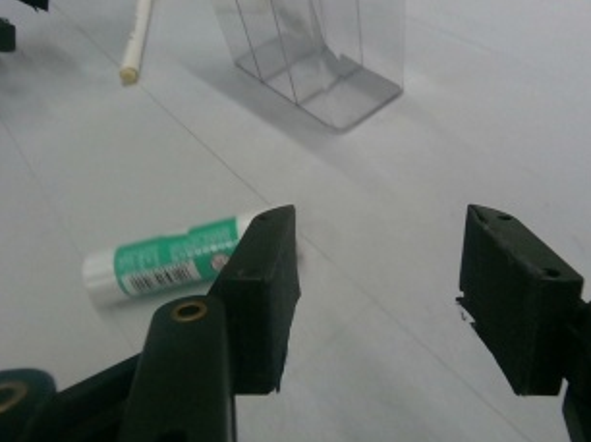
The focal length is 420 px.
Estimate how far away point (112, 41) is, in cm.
36.4
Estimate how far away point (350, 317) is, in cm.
18.3
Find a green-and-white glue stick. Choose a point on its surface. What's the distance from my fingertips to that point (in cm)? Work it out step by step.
Where the fingertips would meet: at (376, 240), depth: about 11.2 cm
Green-and-white glue stick: at (163, 263), depth: about 18.4 cm
Ahead = object depth - fingertip depth = 18.4 - 11.2 = 7.2 cm
Right of the fingertips: about -8.8 cm
Down from the fingertips: about 1.5 cm
Total distance = sqrt(ahead^2 + right^2 + down^2) = sqrt(7.2^2 + (-8.8)^2 + 1.5^2) = 11.5 cm
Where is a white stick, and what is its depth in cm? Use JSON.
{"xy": [132, 60], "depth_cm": 32.0}
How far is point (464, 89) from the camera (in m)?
0.27
